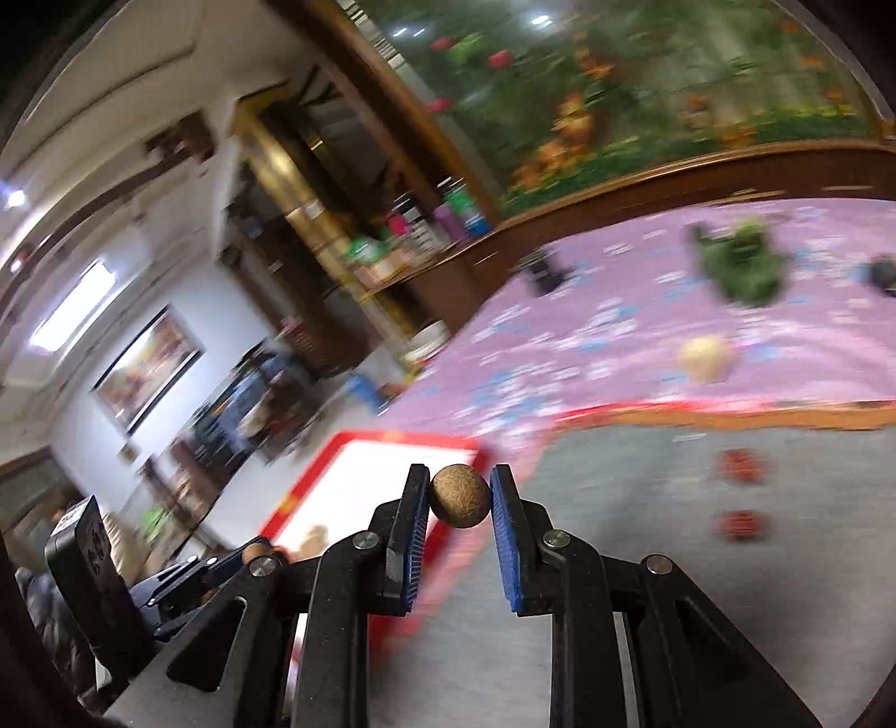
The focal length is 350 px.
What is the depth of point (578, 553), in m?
0.070
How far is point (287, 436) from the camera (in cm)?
326.2
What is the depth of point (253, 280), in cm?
433.4
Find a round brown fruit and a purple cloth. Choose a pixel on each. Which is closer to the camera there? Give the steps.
Round brown fruit: pixel (458, 491), depth ≈ 10.9 cm
Purple cloth: pixel (605, 340), depth ≈ 35.9 cm
Compare the depths: 10.9 < 35.9
Closer: round brown fruit
